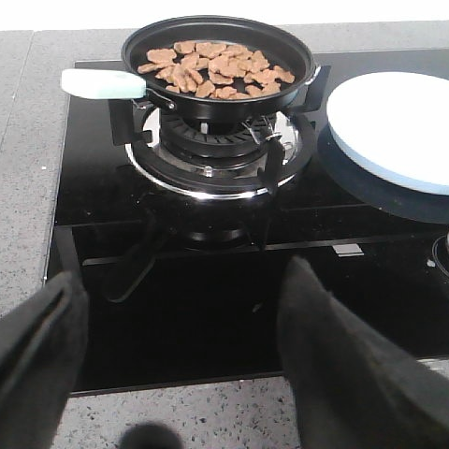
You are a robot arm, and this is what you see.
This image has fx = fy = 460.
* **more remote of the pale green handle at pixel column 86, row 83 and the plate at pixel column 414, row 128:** the plate
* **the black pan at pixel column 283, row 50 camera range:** 0.43 m
